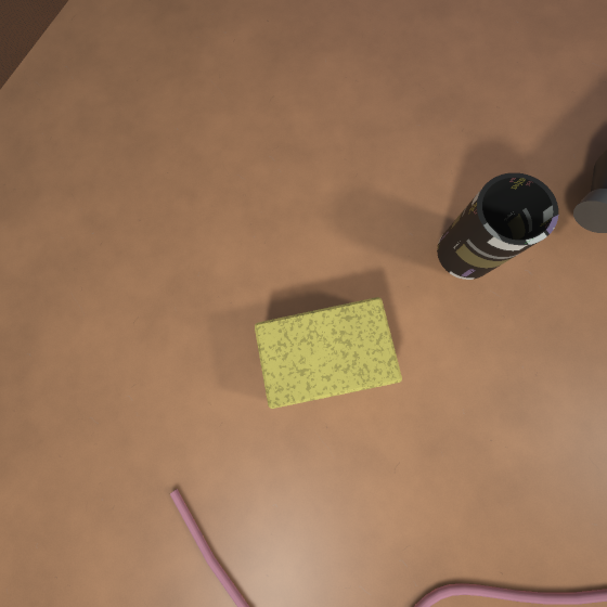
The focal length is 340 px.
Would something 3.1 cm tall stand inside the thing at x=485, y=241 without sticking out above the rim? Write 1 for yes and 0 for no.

1

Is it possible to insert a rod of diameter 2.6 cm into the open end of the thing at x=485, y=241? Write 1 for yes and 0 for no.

1

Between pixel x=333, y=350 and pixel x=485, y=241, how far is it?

Approx. 11.6 cm.

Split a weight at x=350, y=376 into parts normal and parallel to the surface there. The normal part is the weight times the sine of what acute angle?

Approx. 90°.

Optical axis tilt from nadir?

Approx. 12°.

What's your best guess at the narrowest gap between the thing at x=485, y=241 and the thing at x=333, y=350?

Approx. 6.5 cm.

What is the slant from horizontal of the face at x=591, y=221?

Approx. 90°.

